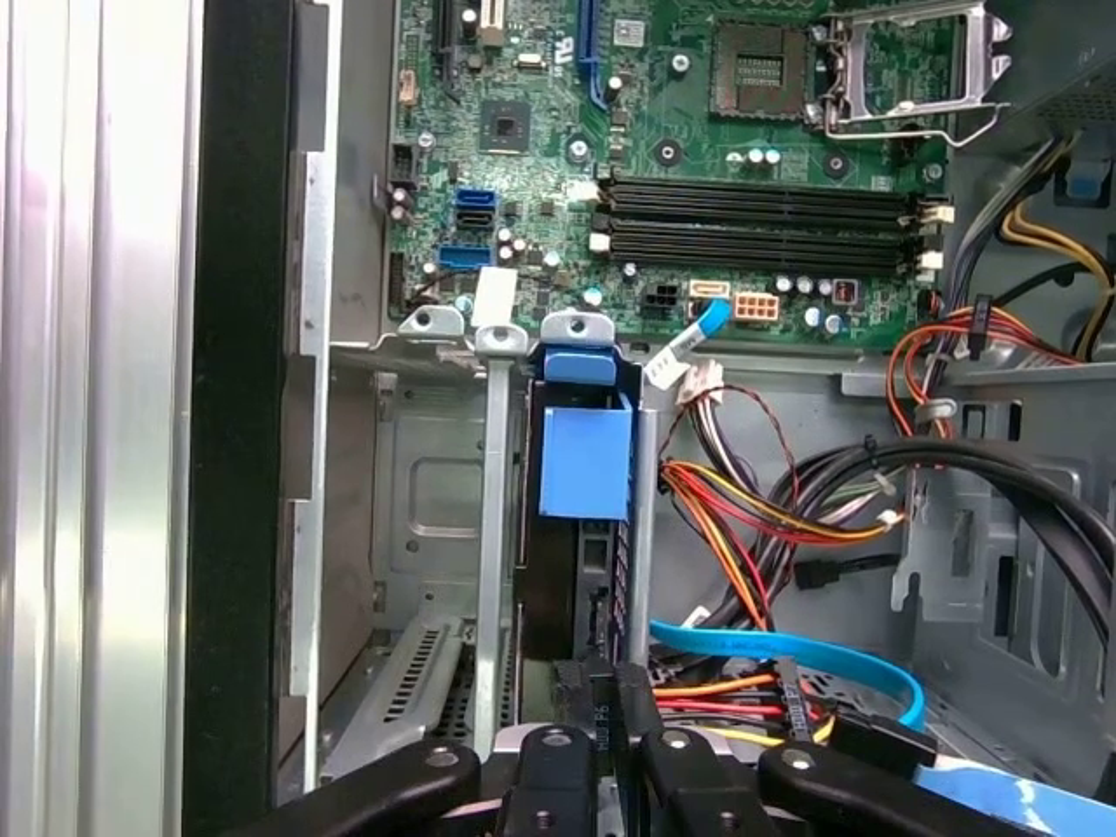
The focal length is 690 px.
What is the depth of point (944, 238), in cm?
31.1
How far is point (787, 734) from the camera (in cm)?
16.1
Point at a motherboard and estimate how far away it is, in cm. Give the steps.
Position in the image: (630, 156)
Endpoints: (391, 153), (945, 179)
Size in the image = sqrt((945 - 391)^2 + (179 - 153)^2) = 555 px
Physical size: about 24.4 cm
Depth = focal length * physical size / size in the image = 690 * 24.4 / 555 = 30.3 cm
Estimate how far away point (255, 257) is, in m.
0.144
